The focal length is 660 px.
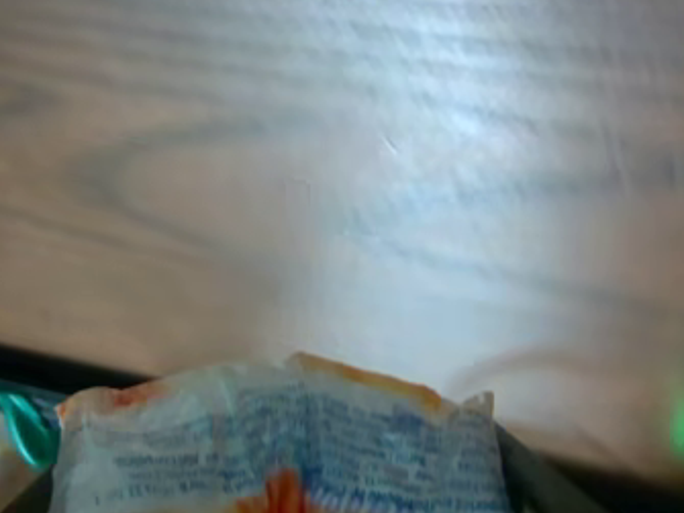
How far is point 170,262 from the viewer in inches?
10.43

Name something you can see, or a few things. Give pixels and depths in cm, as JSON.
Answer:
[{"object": "packet", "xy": [288, 487], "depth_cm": 7.3}]

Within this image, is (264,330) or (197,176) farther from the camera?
(264,330)

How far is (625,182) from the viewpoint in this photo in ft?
0.606

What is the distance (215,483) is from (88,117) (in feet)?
0.551

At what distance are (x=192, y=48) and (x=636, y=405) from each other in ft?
0.708

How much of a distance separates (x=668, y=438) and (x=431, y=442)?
24.7 cm

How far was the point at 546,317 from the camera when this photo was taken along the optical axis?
0.786 ft

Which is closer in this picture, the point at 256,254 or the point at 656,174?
the point at 656,174

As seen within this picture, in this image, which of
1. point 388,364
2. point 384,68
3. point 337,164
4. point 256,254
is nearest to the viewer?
point 384,68

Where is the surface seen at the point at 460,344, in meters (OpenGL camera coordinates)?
(0.045, -0.034, -0.265)

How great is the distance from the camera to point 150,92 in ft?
0.633

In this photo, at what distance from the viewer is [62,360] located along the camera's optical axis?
0.376 metres

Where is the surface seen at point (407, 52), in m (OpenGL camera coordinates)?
(0.016, 0.051, -0.166)

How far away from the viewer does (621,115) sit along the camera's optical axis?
168 millimetres

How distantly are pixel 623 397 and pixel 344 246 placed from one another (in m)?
0.128

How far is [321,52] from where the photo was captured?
0.170 metres

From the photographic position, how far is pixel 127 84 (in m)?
0.192
